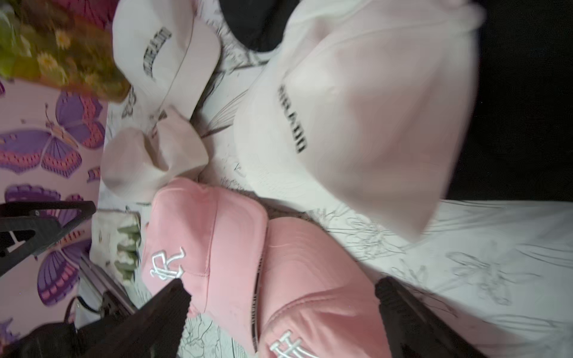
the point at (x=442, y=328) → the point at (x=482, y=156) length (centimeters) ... 14
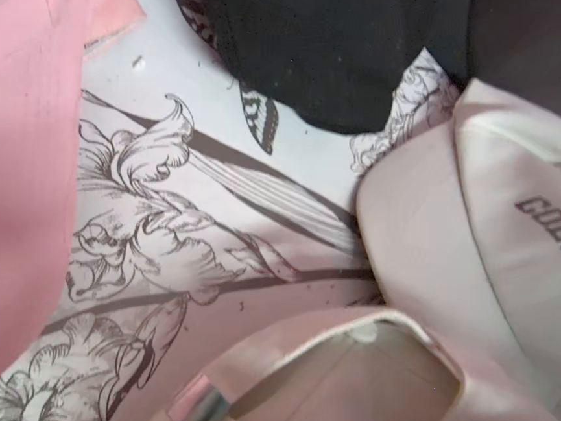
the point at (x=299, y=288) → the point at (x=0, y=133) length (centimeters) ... 16
